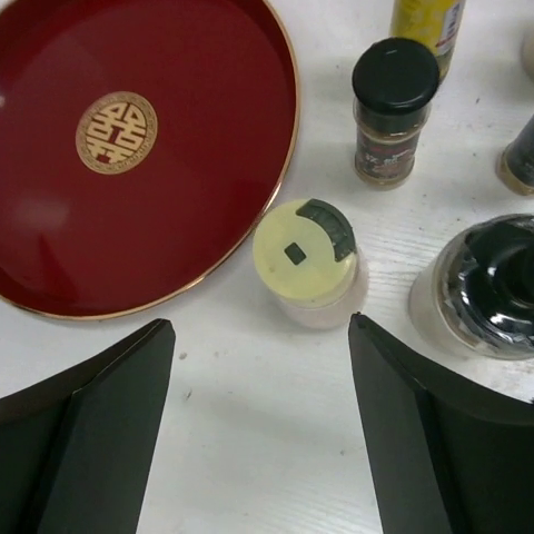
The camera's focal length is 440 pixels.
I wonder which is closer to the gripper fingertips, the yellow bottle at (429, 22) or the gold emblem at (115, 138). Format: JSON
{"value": "yellow bottle"}
